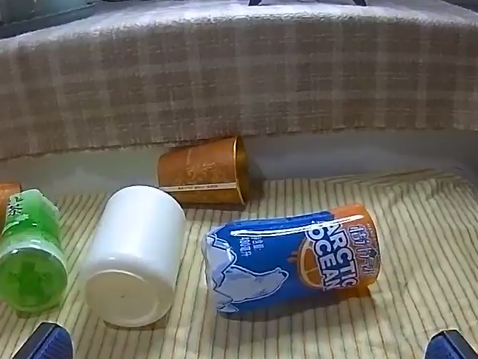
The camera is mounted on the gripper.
**Camera-frame coordinates of the white cup (x right, y down, z forward), in cm?**
(-7.4, 4.1, 27.0)

